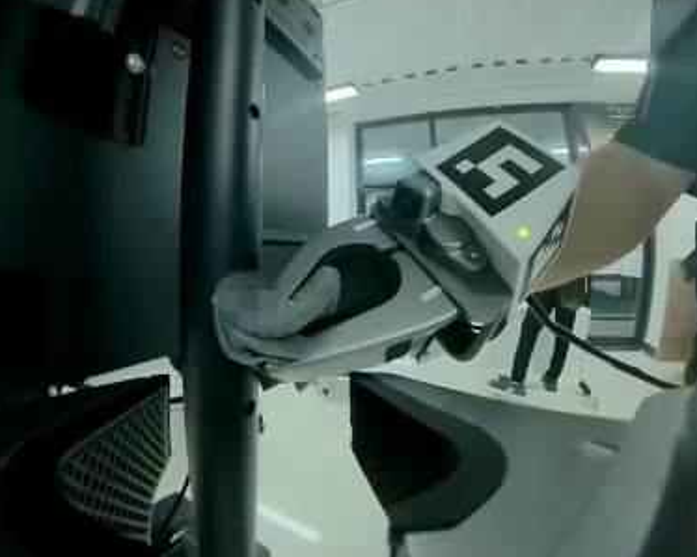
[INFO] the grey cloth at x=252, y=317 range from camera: 117 millimeters.
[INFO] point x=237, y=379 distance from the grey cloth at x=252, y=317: 56 millimeters.
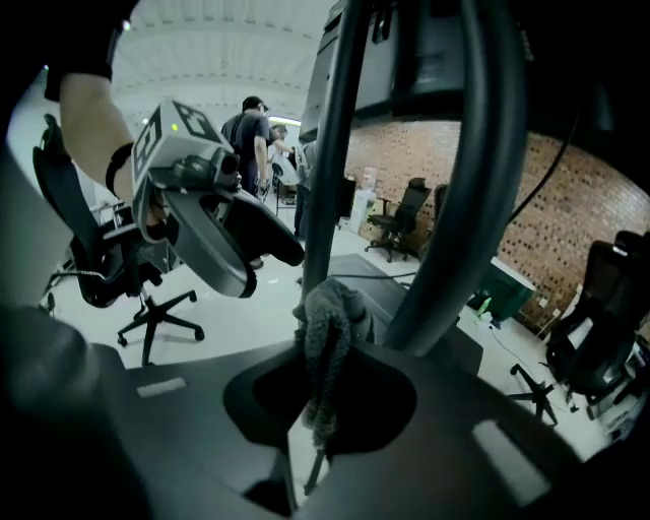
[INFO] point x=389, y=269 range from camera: 1971 millimeters.
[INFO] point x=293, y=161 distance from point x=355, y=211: 1659 millimeters.
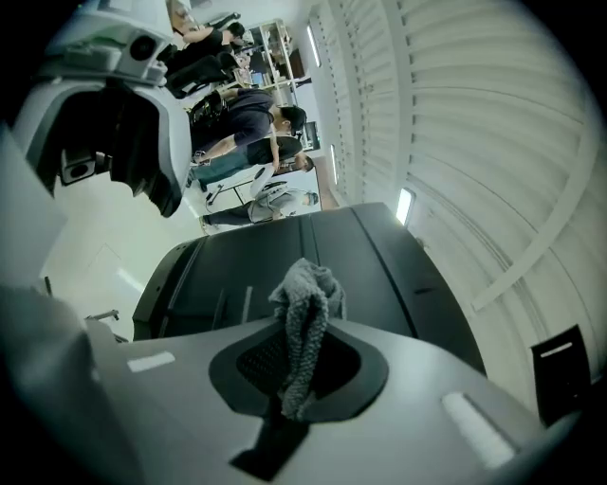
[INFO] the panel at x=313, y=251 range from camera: 284 millimeters.
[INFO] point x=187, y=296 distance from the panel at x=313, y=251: 302 millimeters.
